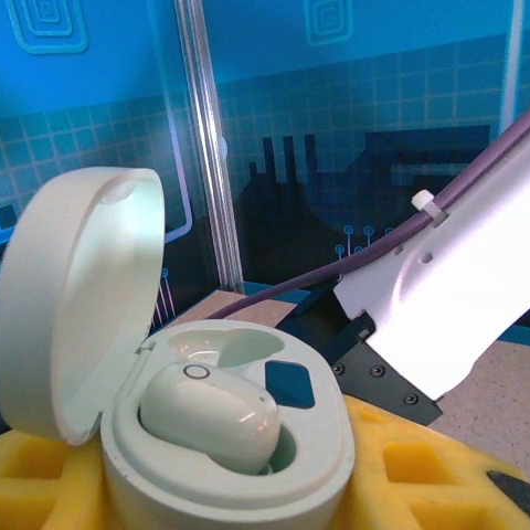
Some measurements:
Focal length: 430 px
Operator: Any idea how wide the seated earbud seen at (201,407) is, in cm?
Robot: 1.2 cm
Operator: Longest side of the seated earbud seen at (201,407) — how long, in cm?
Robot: 2.0 cm
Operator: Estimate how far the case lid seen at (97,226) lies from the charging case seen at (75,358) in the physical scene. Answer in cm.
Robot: 2.3 cm
